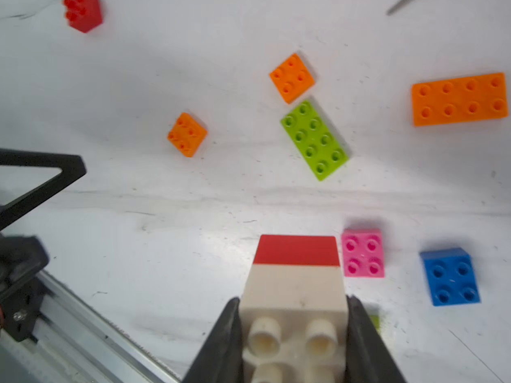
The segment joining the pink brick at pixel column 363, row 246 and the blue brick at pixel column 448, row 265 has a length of six centimetres.
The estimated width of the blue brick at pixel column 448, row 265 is three centimetres.
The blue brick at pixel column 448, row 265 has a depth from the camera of twenty centimetres.
